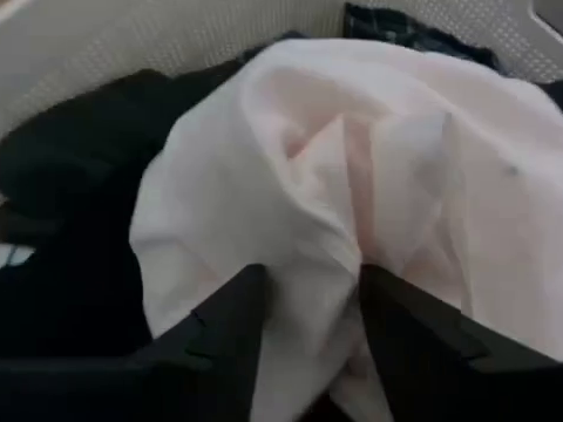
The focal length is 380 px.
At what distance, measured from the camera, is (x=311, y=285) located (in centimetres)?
9.7

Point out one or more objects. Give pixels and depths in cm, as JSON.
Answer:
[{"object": "pale pink garment", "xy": [309, 235], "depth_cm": 9.2}]

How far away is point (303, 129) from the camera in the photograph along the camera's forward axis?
100mm

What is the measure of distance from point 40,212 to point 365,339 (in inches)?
6.12

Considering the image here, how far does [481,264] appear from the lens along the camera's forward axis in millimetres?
103

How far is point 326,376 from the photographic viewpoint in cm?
10.3

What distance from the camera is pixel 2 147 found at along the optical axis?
164mm

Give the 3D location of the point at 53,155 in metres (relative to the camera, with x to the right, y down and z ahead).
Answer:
(-0.101, -0.025, 0.166)

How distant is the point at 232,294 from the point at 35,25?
13.9cm

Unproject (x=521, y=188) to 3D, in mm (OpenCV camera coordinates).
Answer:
(65, -6, 104)

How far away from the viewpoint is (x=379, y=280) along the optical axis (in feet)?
0.303

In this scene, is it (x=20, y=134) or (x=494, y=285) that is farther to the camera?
(x=20, y=134)

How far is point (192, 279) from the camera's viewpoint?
0.113m

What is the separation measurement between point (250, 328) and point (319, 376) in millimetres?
35

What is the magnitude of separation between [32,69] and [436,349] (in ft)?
0.583

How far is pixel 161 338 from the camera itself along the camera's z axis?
64mm

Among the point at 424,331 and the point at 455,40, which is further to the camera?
the point at 455,40

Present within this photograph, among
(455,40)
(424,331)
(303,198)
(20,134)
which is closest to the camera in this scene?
(424,331)
